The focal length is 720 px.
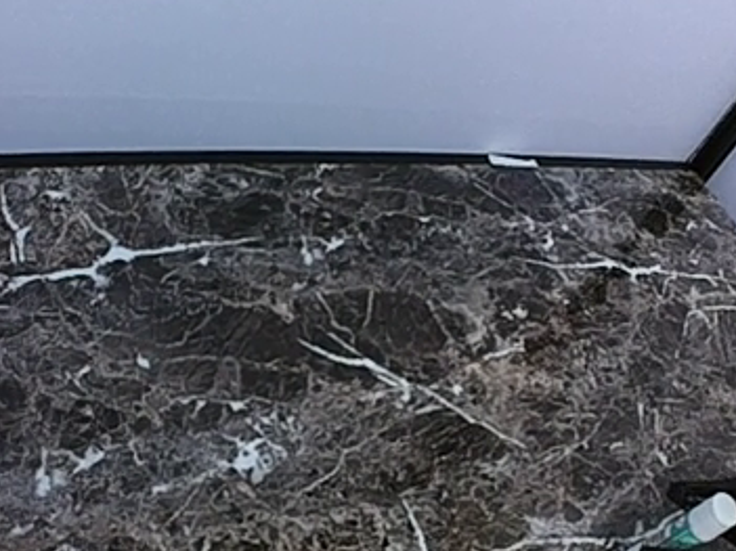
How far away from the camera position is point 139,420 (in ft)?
1.268

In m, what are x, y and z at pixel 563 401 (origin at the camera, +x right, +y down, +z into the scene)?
(0.146, 0.094, 0.522)

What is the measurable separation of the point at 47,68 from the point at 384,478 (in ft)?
1.160

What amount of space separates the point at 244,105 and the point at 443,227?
0.192 metres

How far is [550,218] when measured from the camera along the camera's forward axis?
67.2 centimetres

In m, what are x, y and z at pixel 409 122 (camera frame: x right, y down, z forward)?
(0.039, -0.140, 0.650)

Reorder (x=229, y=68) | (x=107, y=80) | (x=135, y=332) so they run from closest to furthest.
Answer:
(x=135, y=332) → (x=107, y=80) → (x=229, y=68)

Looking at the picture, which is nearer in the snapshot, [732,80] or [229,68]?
[229,68]

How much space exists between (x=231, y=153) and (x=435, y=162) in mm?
195

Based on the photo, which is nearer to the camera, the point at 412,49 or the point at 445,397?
the point at 445,397

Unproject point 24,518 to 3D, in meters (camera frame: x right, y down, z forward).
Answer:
(-0.172, 0.125, 0.323)

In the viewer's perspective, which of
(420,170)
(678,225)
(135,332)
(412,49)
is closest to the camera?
(135,332)

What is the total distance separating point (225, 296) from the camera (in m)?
0.468

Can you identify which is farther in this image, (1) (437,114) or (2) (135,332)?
(1) (437,114)

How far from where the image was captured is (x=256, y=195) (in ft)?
1.776

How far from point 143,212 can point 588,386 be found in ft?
1.176

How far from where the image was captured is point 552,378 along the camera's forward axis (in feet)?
1.749

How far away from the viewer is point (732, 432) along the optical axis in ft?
1.878

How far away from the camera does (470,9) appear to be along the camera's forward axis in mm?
570

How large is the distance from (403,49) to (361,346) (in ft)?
0.837

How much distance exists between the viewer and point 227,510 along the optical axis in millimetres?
372

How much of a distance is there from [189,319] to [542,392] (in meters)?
0.259

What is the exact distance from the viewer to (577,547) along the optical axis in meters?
0.439
